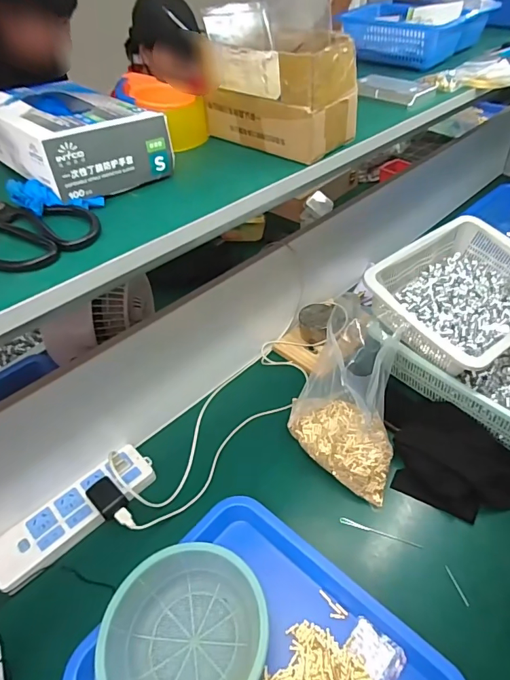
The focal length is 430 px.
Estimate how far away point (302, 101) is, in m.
0.465
